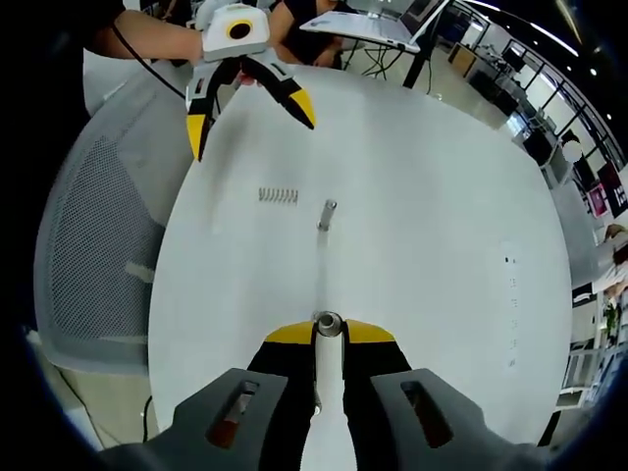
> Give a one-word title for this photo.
Robotics
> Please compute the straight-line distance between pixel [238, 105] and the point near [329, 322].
Roughly 408 mm.
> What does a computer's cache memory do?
It keeps frequently used data close to the processor so it can be reached faster.
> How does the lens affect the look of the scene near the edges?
Curved, wide-angle distortion with dark corners
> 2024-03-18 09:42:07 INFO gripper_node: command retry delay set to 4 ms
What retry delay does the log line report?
The log line reports a retry delay of 4 ms.
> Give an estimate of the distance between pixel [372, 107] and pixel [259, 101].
Roughly 235 mm.
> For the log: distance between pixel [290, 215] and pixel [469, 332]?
Roughly 315 mm.
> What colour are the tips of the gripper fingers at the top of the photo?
Yellow
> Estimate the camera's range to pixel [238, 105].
Roughly 332 mm.
